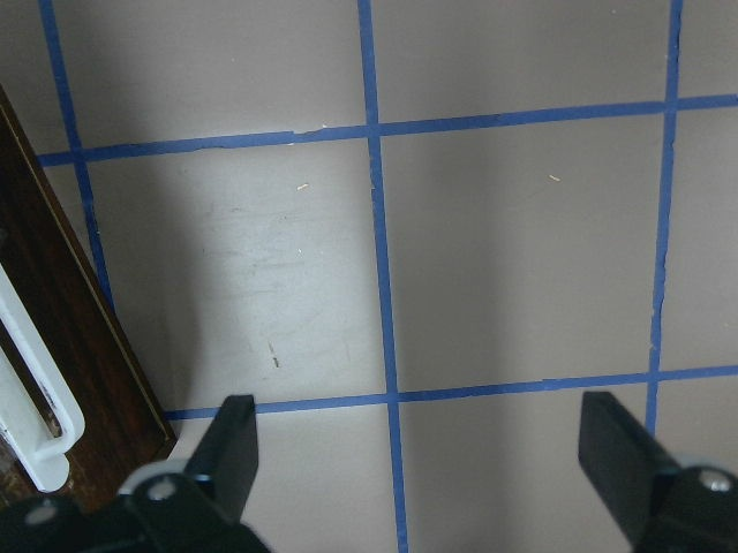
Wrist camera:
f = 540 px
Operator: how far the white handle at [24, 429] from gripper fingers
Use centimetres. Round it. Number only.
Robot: 27
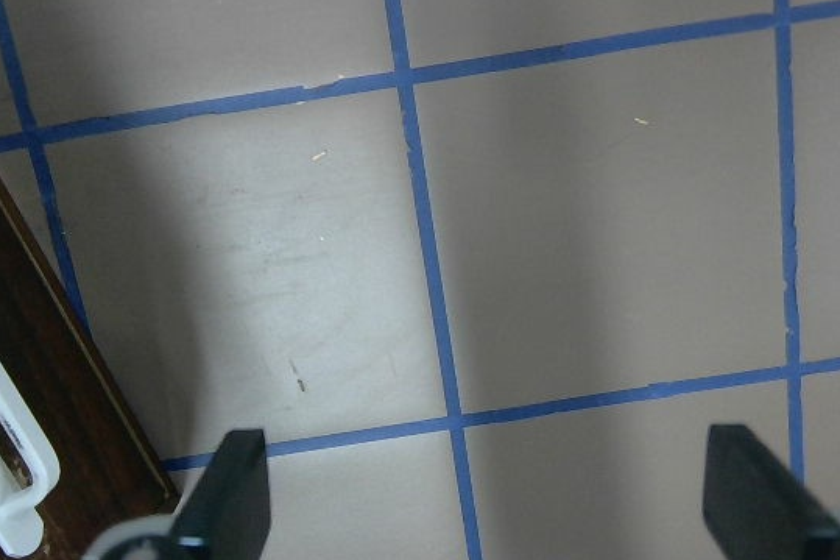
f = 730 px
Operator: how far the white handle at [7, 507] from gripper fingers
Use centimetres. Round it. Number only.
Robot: 28
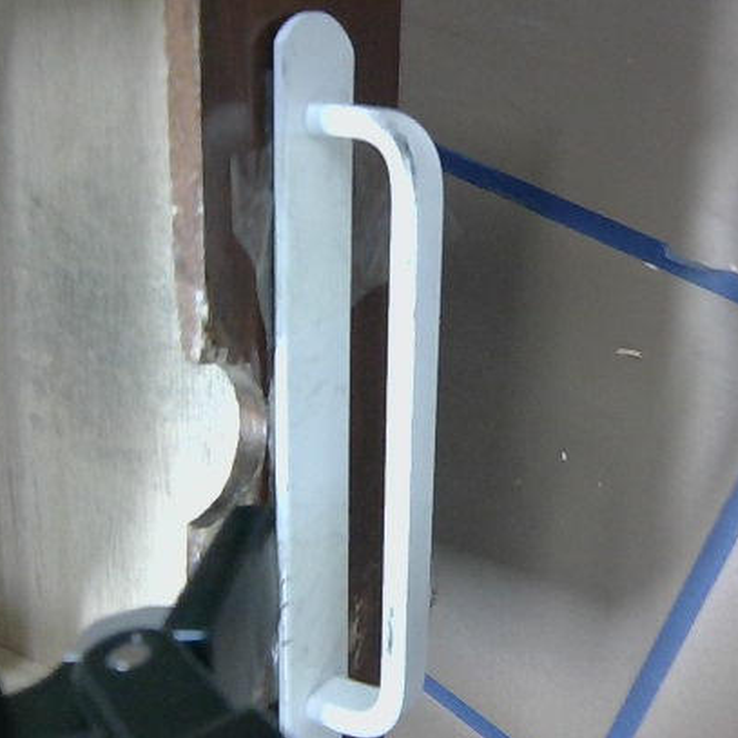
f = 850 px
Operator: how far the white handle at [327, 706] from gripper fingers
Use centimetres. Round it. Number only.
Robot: 10
